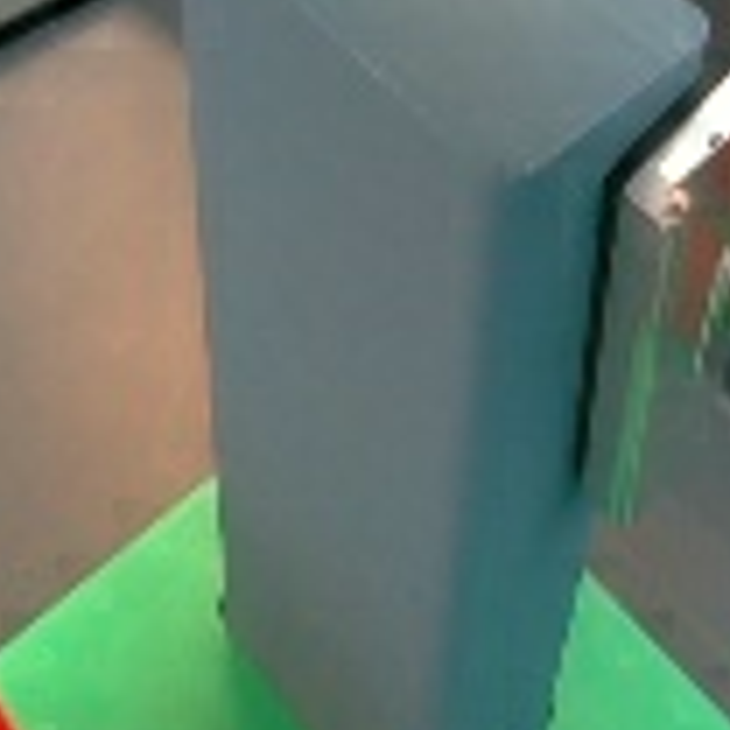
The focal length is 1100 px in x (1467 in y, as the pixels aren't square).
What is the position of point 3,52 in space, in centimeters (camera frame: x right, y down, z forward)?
(-11.3, -7.3, 35.7)

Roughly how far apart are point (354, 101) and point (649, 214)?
0.03 m

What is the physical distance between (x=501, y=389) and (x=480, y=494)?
0.01 meters

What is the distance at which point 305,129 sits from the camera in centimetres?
11.8

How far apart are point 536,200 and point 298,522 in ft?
0.21

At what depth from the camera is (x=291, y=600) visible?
16.4 cm

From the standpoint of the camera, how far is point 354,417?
13.1 cm

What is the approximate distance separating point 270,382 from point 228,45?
0.03 meters

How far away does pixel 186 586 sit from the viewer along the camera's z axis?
0.19 meters

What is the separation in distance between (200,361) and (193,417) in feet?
0.05

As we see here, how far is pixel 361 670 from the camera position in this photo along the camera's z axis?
15.4cm

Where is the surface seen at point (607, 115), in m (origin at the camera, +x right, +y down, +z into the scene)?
(0.023, -0.017, 0.104)

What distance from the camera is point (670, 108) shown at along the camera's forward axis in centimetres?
11.1

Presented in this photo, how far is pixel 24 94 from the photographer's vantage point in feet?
1.14

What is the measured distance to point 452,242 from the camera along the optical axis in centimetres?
10.5

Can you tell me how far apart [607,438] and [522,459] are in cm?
1.0

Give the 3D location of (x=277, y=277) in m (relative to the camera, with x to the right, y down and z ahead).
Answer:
(-0.010, -0.008, 0.133)

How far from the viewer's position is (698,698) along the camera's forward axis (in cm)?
18.5
